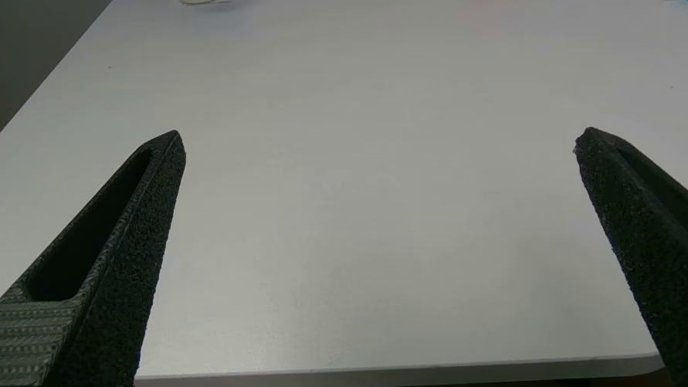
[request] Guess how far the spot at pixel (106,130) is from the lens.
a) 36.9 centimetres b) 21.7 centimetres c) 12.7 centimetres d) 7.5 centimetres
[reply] a
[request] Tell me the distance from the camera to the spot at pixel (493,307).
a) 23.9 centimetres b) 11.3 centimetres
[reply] a
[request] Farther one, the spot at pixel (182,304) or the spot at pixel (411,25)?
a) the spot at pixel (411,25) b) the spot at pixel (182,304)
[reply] a
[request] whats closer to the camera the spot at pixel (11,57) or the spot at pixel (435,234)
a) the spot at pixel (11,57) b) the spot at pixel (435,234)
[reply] b
